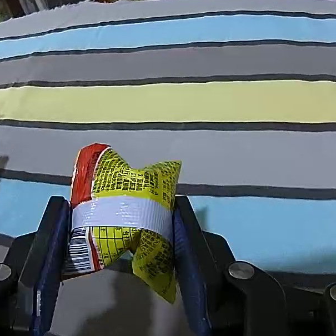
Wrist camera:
Q1. The point at (255, 53) closer than 40 cm to the lens?
A1. Yep

Q2. I want to know how far the taped snack packet at (125, 220) is from the camera.
A2. 9.9 cm

Q3. Which has the larger depth value, the point at (311, 91) or the point at (33, 118)?
A3. The point at (33, 118)

